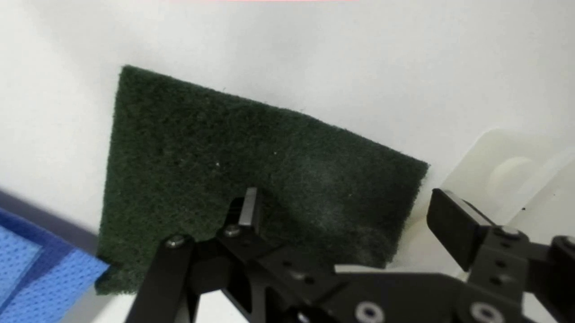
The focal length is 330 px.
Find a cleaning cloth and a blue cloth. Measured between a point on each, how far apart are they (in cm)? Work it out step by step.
Cleaning cloth: at (204, 144), depth ~ 16.1 cm
Blue cloth: at (66, 269), depth ~ 16.2 cm
Gap in the image plane ~ 9.2 cm
Depth gap = 16.2 - 16.1 = 0.1 cm
Distance = sqrt(gap in the image plane**2 + depth gap**2) = sqrt(9.2**2 + 0.1**2) = 9.2 cm
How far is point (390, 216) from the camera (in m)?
0.204
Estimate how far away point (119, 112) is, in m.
0.147
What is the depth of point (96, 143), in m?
0.153
